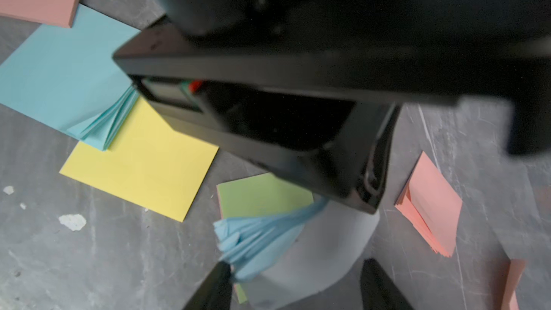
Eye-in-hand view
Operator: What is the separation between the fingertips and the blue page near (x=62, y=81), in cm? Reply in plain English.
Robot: roughly 17.5 centimeters
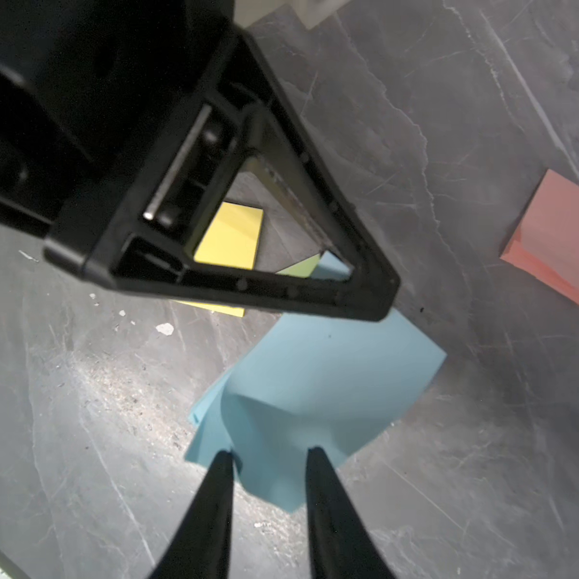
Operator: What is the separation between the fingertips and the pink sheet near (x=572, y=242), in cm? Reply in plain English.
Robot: roughly 27.2 centimeters
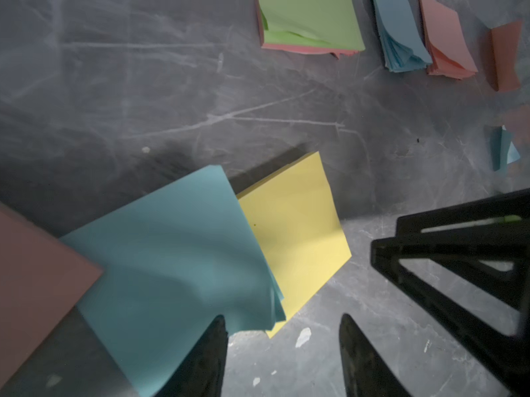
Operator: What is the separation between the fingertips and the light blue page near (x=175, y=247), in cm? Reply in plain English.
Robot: roughly 5.8 centimeters
